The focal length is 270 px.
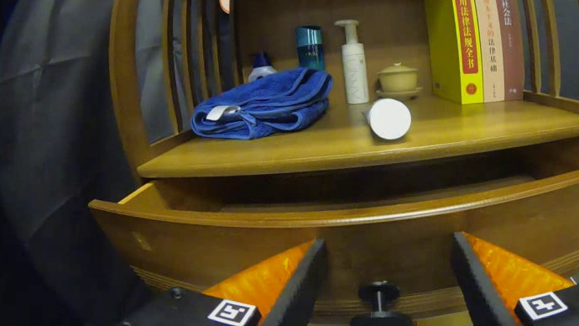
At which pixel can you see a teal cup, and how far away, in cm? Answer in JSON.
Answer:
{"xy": [310, 46], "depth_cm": 47.3}

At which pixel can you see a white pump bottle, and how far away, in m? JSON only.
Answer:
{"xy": [354, 65], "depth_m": 0.474}

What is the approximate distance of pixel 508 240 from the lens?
0.124 meters

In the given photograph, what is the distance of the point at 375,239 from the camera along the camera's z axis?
5.65 inches

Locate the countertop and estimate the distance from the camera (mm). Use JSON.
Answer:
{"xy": [497, 128], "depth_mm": 204}

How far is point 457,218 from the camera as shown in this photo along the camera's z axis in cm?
12.7

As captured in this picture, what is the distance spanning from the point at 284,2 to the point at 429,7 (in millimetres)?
301

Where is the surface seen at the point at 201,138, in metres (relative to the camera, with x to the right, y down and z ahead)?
(-0.136, -0.038, 0.405)

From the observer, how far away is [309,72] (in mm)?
406

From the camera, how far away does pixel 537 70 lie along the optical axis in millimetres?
254

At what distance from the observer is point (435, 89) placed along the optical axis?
452 mm

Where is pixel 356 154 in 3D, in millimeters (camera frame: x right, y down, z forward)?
(55, -8, 225)

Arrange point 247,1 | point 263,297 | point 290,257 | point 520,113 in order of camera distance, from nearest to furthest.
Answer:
point 263,297 < point 290,257 < point 520,113 < point 247,1

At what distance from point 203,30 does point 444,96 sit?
1.490 ft

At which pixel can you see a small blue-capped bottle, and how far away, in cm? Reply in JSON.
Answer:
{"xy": [260, 65], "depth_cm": 53.0}

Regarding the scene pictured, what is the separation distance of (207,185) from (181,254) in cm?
20.5

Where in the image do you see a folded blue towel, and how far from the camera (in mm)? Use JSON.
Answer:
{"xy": [260, 105], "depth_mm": 341}

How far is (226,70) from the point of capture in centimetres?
52.5

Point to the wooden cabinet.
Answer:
(132,65)

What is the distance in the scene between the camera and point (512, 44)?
27.7 cm

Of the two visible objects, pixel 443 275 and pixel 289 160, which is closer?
pixel 443 275

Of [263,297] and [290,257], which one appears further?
[290,257]

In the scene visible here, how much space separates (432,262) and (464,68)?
1.102 feet
